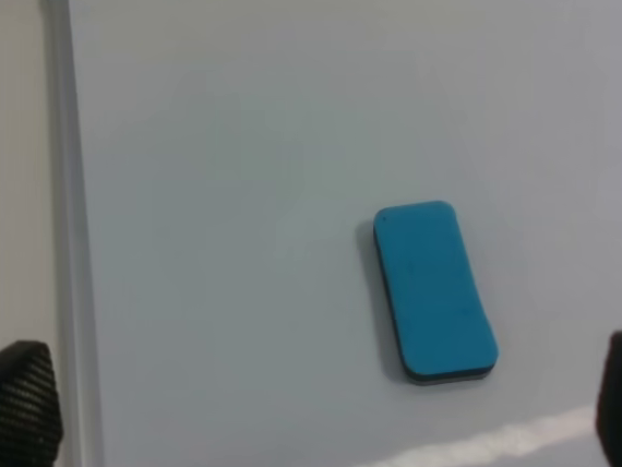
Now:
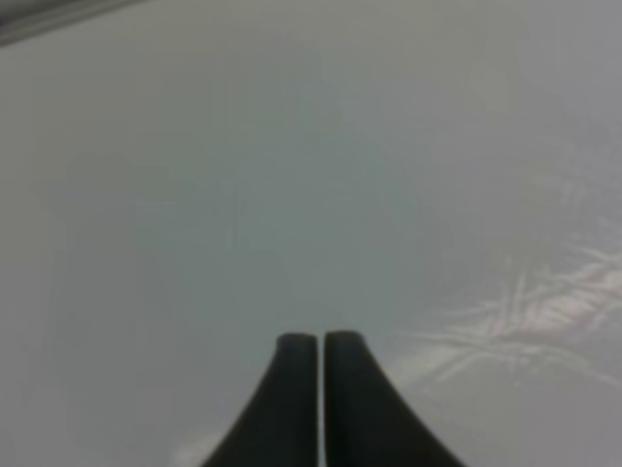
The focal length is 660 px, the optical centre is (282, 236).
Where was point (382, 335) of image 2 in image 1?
[520, 120]
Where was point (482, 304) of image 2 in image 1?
[608, 103]
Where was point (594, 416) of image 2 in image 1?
out of view
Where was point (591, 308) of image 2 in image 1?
out of view
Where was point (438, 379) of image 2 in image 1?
[567, 151]
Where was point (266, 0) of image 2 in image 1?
out of view
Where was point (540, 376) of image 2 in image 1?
out of view
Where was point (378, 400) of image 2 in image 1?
on the gripper
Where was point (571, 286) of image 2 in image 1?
out of view
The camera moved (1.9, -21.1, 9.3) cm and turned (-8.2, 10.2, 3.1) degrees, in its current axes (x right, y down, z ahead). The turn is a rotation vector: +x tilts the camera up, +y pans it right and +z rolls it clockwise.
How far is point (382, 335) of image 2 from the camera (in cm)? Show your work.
In image 1: (520, 120)
Lens distortion: small
Without the rotation = (520, 120) rotated by (8.2, -10.2, -3.1) degrees = (391, 17)
Parallax in y = 17 - 335 = -318 px
Pixels from centre = 17 - 236 = -219 px
Depth = (focal length * move down - pixels from centre * move ahead) / parallax = (660 * (-21.1) - (-219) * 9.3) / (-318) = (-13926 - (-2036.7)) / (-318) = -11889.3 / (-318) = 37.4 cm
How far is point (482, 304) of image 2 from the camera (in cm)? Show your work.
In image 1: (608, 103)
Lens distortion: small
Without the rotation = (608, 103) rotated by (8.2, -10.2, -3.1) degrees = (472, 0)
Parallax in y = 0 - 304 = -304 px
Pixels from centre = 0 - 236 = -236 px
Depth = (focal length * move down - pixels from centre * move ahead) / parallax = (660 * (-21.1) - (-236) * 9.3) / (-304) = (-13926 - (-2194.8)) / (-304) = -11731.2 / (-304) = 38.6 cm
